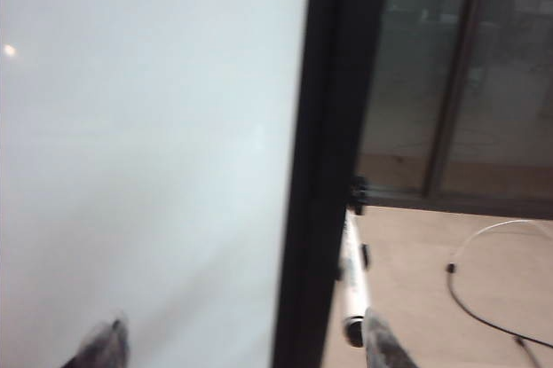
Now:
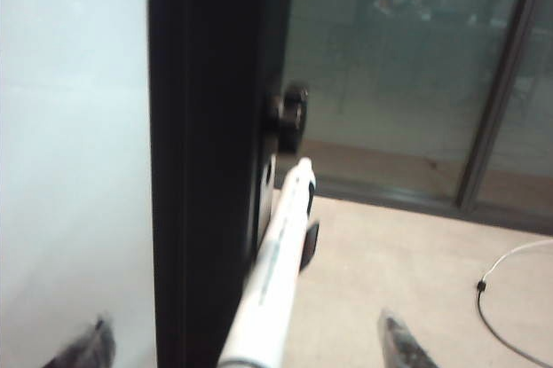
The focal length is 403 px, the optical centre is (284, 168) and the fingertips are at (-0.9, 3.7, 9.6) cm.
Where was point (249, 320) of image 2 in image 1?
[353, 299]
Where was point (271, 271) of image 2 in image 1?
[352, 275]
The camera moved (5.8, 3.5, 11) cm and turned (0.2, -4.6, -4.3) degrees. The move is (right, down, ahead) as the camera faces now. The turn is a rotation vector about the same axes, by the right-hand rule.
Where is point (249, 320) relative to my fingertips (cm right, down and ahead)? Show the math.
Match in image 1: (353, 299)
Lens distortion: small
Without the rotation = (353, 299) rotated by (-0.2, 4.6, 4.3) degrees = (377, 309)
Disparity in x = 377 - 249 = 128 px
Pixels from centre = 377 - 284 = 93 px
Depth = (focal length × move right - pixels from centre × move ahead) / disparity = (403 × 5.8 - 93 × 11) / 128 = (2337.4 - 1023) / 128 = 1314.4 / 128 = 10.3 cm
Right of the camera = (x - centre x) × depth / focal length = (249 - 284) × 10.3 / 403 = -0.9 cm
Down from the camera = (y - centre y) × depth / focal length = (320 - 168) × 10.3 / 403 = 3.9 cm
From the fingertips = (right, down, depth) - fingertips = (-0.9, 3.9, 10.3) - (-0.9, 3.7, 9.6) = (0.0, 0.2, 0.7) cm
Is that point where the fingertips would close? maybe
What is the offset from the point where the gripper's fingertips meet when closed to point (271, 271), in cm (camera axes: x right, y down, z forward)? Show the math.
Match in image 1: (352, 275)
Lens distortion: small
Without the rotation = (352, 275) rotated by (-0.2, 4.6, 4.3) degrees = (377, 284)
Disparity in x = 377 - 271 = 106 px
Pixels from centre = 377 - 284 = 93 px
Depth = (focal length × move right - pixels from centre × move ahead) / disparity = (403 × 5.8 - 93 × 11) / 106 = (2337.4 - 1023) / 106 = 1314.4 / 106 = 12.4 cm
Right of the camera = (x - centre x) × depth / focal length = (271 - 284) × 12.4 / 403 = -0.4 cm
Down from the camera = (y - centre y) × depth / focal length = (271 - 168) × 12.4 / 403 = 3.2 cm
From the fingertips = (right, down, depth) - fingertips = (-0.4, 3.2, 12.4) - (-0.9, 3.7, 9.6) = (0.5, -0.5, 2.8) cm
Is that point where the fingertips would close? no
